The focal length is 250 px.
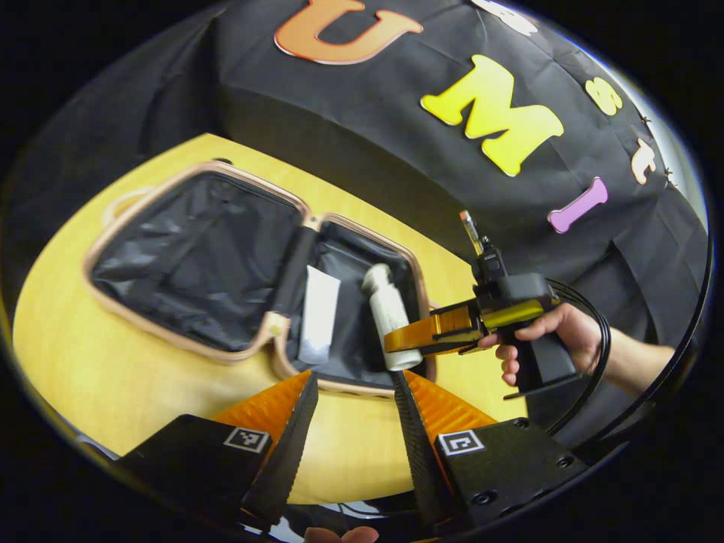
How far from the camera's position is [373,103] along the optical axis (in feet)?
1.308

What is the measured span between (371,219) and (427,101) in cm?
36.8

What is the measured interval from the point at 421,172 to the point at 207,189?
475 mm

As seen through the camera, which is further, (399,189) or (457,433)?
(399,189)

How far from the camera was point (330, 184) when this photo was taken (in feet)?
1.897

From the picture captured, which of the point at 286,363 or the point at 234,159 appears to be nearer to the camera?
the point at 286,363

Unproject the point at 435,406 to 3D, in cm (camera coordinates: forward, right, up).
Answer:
(9.5, 3.5, -7.4)

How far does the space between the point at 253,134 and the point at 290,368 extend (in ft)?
1.898

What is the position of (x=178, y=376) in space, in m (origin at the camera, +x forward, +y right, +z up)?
(0.177, -0.200, -0.128)

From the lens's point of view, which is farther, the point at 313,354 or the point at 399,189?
the point at 399,189

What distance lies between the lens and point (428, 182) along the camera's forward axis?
21.91 inches

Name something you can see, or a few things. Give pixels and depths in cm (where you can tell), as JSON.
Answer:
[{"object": "yellow table", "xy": [109, 377]}, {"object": "white pump bottle", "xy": [386, 302], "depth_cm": 35.5}, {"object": "suitcase", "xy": [185, 342], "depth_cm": 17.7}, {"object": "white tube", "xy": [319, 314], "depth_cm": 31.1}]

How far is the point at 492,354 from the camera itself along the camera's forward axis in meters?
0.535

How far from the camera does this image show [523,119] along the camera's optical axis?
14.59 inches

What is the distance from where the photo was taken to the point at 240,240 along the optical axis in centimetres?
29.5

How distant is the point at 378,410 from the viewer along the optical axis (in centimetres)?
28.8

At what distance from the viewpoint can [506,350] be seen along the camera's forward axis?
0.199 meters

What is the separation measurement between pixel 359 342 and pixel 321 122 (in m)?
0.518
